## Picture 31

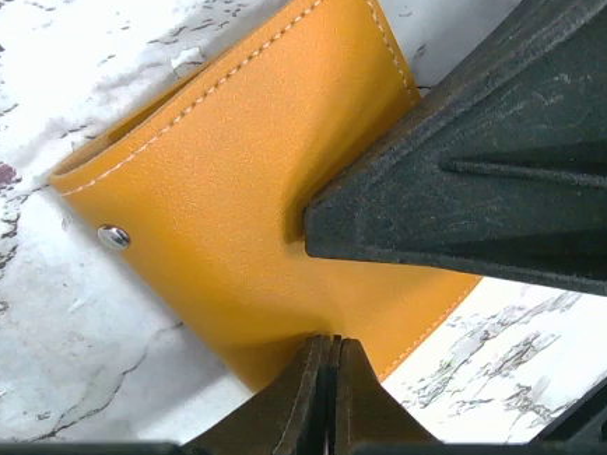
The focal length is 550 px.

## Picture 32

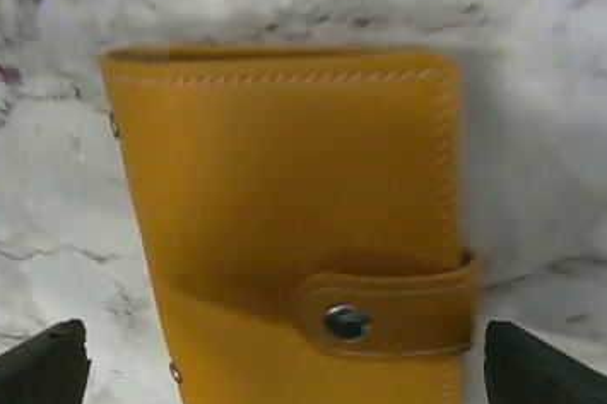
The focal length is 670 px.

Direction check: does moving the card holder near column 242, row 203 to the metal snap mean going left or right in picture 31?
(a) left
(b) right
a
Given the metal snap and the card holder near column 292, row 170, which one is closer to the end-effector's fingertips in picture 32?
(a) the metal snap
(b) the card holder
a
